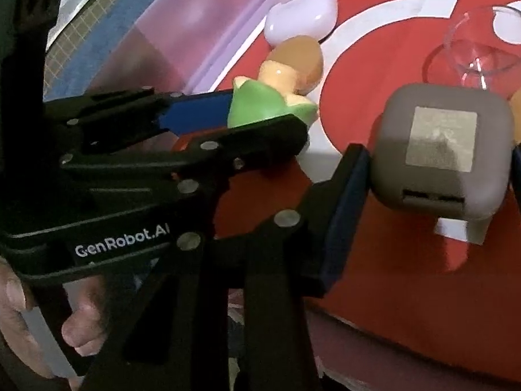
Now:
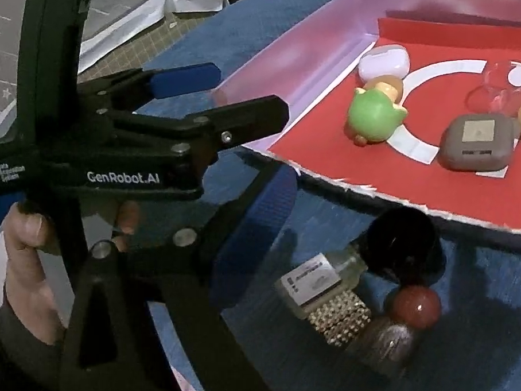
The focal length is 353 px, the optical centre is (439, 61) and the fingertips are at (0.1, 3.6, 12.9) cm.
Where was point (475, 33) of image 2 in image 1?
out of view
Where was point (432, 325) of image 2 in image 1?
out of view
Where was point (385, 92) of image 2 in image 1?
[273, 80]
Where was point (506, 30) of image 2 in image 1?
out of view
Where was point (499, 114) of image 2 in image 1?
[482, 96]
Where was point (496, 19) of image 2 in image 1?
out of view
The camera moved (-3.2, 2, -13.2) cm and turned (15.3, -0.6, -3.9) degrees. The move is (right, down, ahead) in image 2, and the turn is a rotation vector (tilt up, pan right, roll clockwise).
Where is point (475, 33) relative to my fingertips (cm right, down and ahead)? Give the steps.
In image 1: out of view, so can't triangulate
Depth by eye ~ 36.4 cm
Right of the camera = (x - centre x) * depth / focal length = (475 - 439) * 36.4 / 353 = 3.7 cm
Down from the camera = (y - centre y) * depth / focal length = (33 - 61) * 36.4 / 353 = -2.9 cm
Offset = (right, down, depth) - fingertips = (3.7, -2.9, 36.4) - (0.1, 3.6, 12.9) = (3.6, -6.5, 23.5) cm
Between the fingers? no
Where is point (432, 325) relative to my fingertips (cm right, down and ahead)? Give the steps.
In image 1: out of view, so can't triangulate
Depth by eye ~ 14.9 cm
Right of the camera ~ -0.4 cm
Down from the camera ~ 14.0 cm
Offset = (right, down, depth) - fingertips = (-0.4, 14.0, 14.9) - (0.1, 3.6, 12.9) = (-0.5, 10.4, 2.0) cm
Between the fingers? no
